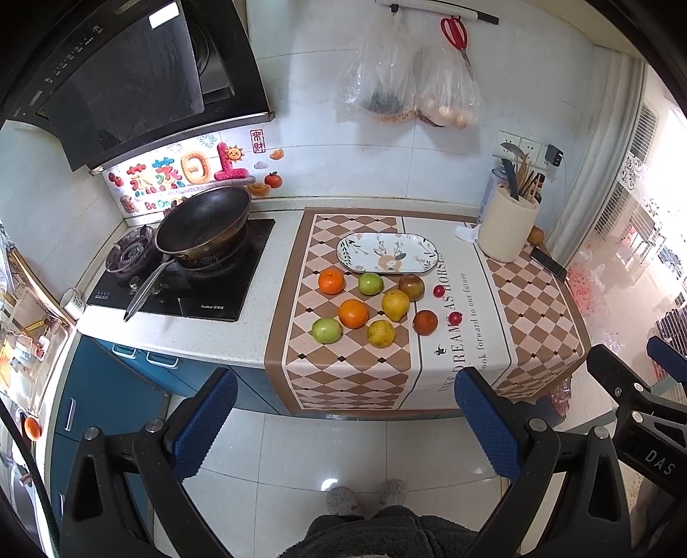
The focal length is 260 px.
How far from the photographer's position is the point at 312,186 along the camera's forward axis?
32.19 inches

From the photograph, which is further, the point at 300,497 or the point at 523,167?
the point at 300,497

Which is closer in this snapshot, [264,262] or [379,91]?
[379,91]

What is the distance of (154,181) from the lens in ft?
2.490

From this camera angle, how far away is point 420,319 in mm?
541

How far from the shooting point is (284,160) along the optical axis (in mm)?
741

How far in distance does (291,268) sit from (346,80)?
0.511 metres

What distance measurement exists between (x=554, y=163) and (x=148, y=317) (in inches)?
52.34

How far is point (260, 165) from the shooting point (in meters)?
0.752

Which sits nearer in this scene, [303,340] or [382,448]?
[303,340]

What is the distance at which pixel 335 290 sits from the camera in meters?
0.619

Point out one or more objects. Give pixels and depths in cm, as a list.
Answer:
- cream utensil holder [509, 227]: 61.6 cm
- checkered mat [343, 377]: 54.0 cm
- gas stove [180, 275]: 68.3 cm
- empty oval floral plate [387, 253]: 71.6 cm
- black wok [204, 225]: 73.2 cm

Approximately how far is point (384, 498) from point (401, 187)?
1.214 metres

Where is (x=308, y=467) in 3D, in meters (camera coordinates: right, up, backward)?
(-0.170, -0.802, -0.998)

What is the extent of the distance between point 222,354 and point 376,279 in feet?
1.300

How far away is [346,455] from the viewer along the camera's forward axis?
3.386ft

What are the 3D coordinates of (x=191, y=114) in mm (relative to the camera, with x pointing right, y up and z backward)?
(-339, 390, -407)

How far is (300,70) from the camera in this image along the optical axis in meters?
0.509
